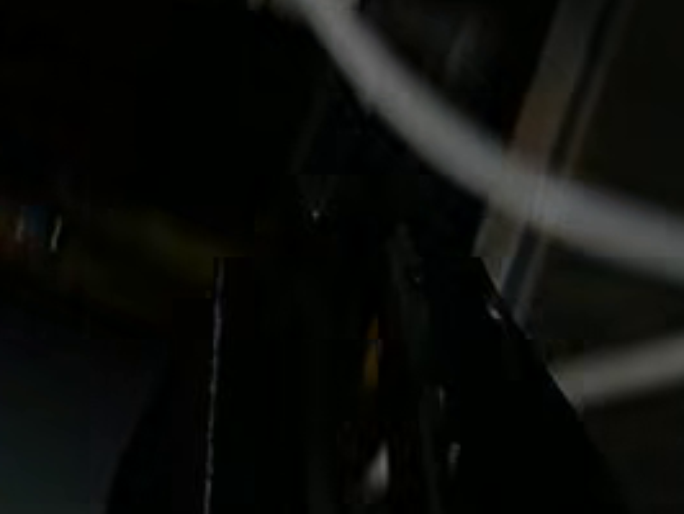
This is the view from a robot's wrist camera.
**Question:** Find which of the spot at pixel column 585, row 60 and the spot at pixel column 397, row 296 lies farther from the camera. Reply in plain English.
**Answer:** The farther one is the spot at pixel column 585, row 60.

**Question:** What's the depth of the spot at pixel column 633, row 88 in this frame, in m? Reply in plain English.
**Answer:** Its depth is about 0.435 m.

**Question:** Depth-wise, which is further back, the spot at pixel column 217, row 366 or the spot at pixel column 672, row 11? Reply in plain English.
**Answer:** I think the spot at pixel column 672, row 11.

**Question:** Say the depth of the spot at pixel column 194, row 451. (in m) Reply in plain English.
**Answer:** It's roughly 0.075 m from the lens.

**Question:** need distance the spot at pixel column 672, row 11 to the spot at pixel column 217, row 366
(in m) Reply in plain English.
**Answer:** It comes to 0.401 m.

**Question:** Estimate the distance from the camera to the spot at pixel column 209, row 379. (in m) Reply in plain English.
**Answer:** It's roughly 0.081 m from the lens.

**Question:** If I drew a straight line from the spot at pixel column 633, row 88 to the spot at pixel column 585, row 60, how long would it be, in m? Reply in plain English.
**Answer:** Approximately 0.023 m.

